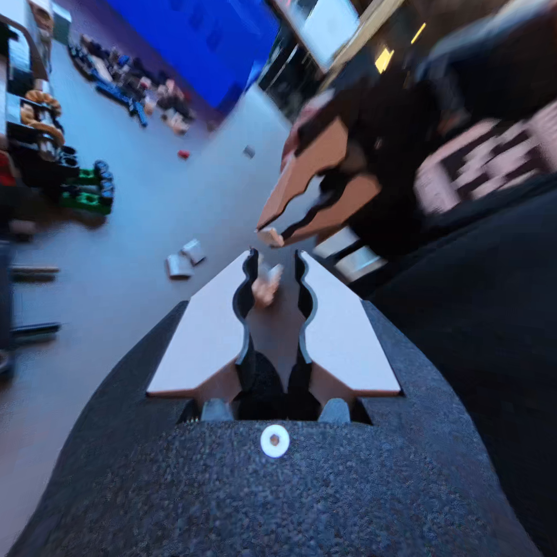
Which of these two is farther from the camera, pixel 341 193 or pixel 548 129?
pixel 548 129

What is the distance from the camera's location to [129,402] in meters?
0.060

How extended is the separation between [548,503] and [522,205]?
0.235m

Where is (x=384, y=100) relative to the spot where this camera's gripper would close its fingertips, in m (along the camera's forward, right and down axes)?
(0.014, 0.076, -0.113)

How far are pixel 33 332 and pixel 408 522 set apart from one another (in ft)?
0.495

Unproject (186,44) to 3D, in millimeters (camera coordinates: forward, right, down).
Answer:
(283, -112, -284)

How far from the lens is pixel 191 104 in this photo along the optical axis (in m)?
0.294

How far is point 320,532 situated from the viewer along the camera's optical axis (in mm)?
39

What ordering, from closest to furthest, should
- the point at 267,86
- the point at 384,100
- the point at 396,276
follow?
the point at 384,100
the point at 396,276
the point at 267,86

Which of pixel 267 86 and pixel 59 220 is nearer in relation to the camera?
pixel 59 220

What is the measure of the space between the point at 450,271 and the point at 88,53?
396 mm

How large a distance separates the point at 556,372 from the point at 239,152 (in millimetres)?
377

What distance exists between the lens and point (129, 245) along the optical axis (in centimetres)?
16.1

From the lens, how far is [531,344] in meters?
0.165

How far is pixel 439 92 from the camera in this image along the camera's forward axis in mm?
159

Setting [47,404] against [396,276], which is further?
[396,276]

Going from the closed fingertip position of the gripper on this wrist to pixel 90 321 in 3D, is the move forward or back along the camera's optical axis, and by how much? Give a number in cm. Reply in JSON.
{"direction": "back", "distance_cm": 2.5}

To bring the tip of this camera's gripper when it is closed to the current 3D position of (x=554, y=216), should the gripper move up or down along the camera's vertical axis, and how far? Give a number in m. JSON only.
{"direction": "up", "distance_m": 0.037}

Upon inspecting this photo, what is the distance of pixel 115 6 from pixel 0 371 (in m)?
0.400

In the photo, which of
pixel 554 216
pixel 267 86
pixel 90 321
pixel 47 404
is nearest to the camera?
pixel 47 404

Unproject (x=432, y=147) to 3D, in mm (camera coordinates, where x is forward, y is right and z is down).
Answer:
(183, 120, -102)

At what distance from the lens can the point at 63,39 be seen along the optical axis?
0.144 meters

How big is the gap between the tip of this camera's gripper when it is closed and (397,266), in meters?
0.207

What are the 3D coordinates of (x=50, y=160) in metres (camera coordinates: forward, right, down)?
(0.116, -0.113, -0.059)

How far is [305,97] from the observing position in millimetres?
3033

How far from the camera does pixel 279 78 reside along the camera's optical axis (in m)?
2.775

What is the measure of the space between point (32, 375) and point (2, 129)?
0.345 ft
